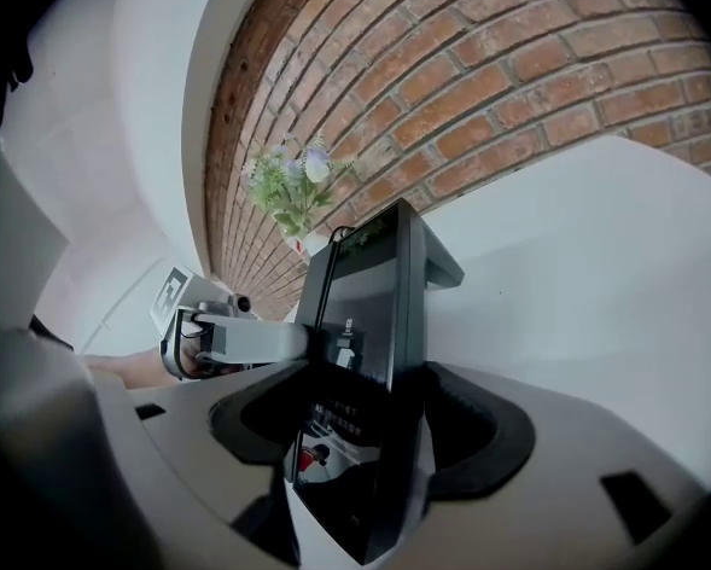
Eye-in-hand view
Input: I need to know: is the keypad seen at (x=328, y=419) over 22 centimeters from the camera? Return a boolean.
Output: false
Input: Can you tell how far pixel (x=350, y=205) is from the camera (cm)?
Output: It's about 45.8 centimeters away.
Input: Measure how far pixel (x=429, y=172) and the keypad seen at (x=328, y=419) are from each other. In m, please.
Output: I'd say 0.404 meters.
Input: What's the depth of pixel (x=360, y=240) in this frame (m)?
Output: I'd estimate 0.127 meters.
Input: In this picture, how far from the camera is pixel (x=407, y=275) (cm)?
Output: 10.1 centimeters.
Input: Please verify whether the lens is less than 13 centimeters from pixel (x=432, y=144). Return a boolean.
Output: false
